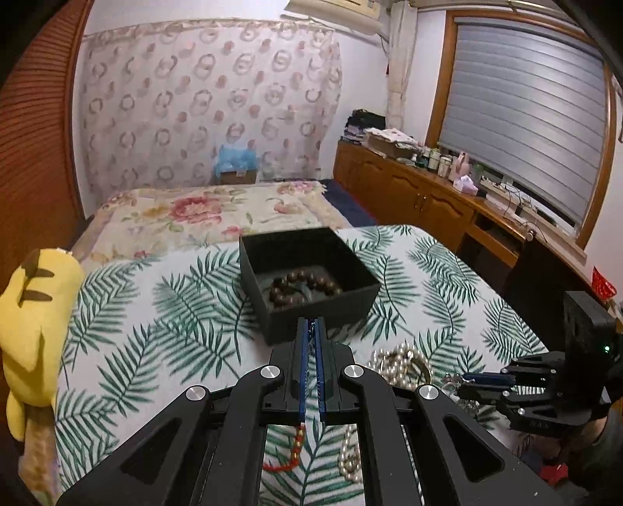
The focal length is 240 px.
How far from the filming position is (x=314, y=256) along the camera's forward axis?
34.2 cm

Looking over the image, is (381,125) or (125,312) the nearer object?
(125,312)

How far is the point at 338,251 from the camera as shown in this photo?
0.319m

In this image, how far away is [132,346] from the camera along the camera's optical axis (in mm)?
193

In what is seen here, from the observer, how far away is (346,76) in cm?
171.4

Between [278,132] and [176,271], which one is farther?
[278,132]

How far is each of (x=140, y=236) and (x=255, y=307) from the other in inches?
33.02

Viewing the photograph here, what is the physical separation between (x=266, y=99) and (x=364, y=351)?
2.089 metres

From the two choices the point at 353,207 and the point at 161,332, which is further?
the point at 353,207

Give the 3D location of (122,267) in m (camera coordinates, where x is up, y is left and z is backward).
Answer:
(-0.004, 0.279, -0.275)

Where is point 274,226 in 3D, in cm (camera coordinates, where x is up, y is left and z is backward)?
(16.5, 15.6, -100.4)

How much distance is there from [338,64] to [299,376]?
242.7cm

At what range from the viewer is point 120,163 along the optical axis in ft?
4.502

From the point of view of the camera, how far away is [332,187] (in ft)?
4.890

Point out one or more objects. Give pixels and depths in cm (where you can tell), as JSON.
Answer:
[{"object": "thin silver chain", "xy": [312, 327]}, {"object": "floral bed", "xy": [203, 210], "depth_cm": 103.7}, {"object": "black box", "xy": [351, 308], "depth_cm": 24.9}, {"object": "brown bead bracelet", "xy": [304, 286]}, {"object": "yellow plush toy", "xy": [35, 323]}]

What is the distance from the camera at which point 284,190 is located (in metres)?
1.338

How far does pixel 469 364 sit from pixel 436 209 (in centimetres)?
134.7

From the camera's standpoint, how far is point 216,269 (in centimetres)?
31.3
